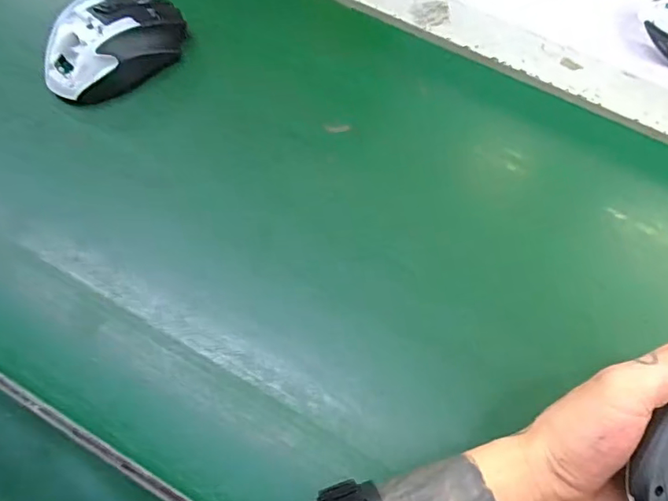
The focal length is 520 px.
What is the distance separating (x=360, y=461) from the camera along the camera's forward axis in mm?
298

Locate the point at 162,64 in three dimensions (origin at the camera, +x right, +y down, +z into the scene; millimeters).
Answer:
(-135, -148, 440)

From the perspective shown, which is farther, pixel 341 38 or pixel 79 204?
pixel 341 38

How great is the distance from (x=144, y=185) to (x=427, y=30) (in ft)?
0.89

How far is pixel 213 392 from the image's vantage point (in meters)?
0.31

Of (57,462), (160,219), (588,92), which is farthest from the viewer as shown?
(588,92)

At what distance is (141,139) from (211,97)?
0.06m

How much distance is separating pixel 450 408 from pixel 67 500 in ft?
0.73

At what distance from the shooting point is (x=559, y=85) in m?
0.43

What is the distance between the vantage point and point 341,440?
0.30 m

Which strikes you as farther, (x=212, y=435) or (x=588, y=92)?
(x=588, y=92)

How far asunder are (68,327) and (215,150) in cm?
16.2

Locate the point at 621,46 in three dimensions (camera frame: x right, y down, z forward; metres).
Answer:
(0.253, -0.178, 0.450)

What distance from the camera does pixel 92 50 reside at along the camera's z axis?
412 mm

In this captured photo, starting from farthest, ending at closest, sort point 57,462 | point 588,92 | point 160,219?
point 588,92, point 160,219, point 57,462

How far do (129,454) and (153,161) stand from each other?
8.20 inches

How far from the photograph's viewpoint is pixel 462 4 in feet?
1.55

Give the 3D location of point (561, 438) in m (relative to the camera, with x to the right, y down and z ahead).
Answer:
(0.103, 0.085, 0.223)

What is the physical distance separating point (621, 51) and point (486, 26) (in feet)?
0.39

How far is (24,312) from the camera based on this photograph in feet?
1.14

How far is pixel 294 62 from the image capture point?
44.9cm

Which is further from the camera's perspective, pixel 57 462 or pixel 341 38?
pixel 341 38

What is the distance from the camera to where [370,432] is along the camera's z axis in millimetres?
307
